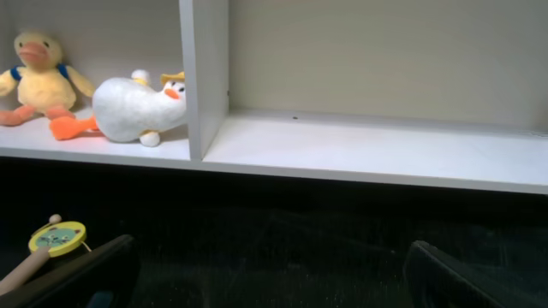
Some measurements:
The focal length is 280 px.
What left-right shift would put the TCP in line with the yellow plush duck, in centimetres? Roughly is fine.

31 centimetres to the left

Compute the distance along the gripper's forward axis from the finger tips to the yellow plush duck. Give it in centimetres. Roughly is fine.

roughly 29 centimetres

